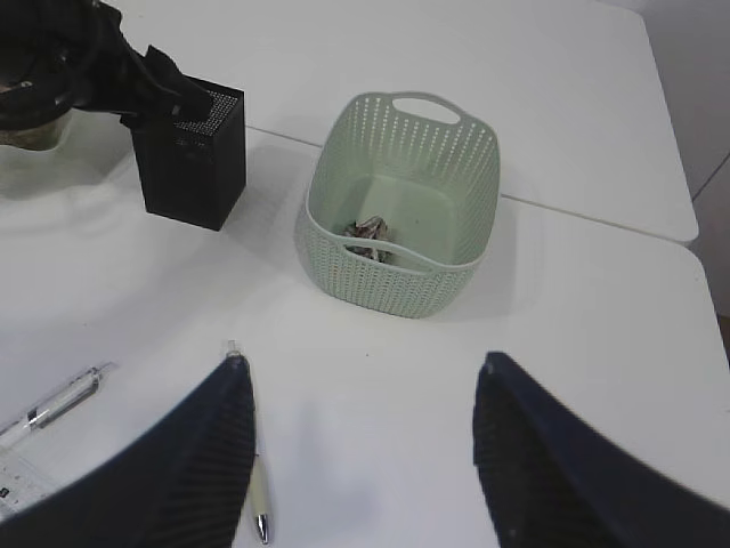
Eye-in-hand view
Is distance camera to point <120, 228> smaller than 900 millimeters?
Yes
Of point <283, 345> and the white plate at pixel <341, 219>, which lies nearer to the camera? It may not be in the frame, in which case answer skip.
skip
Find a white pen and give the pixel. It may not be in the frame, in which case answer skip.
<259, 502>
